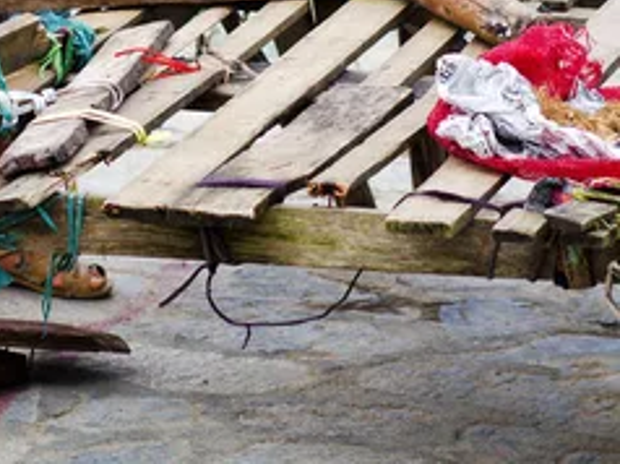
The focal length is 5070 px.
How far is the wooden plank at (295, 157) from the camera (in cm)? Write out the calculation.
Opposite edges: (201, 219), (389, 84)
Real size ≈ 26.3 cm
Size in the image = √((389 - 201)² + (219 - 84)²) = 231 px
Distance from the camera = focal length × real size / size in the image = 5070 × 26.3 / 231 = 577.2 cm
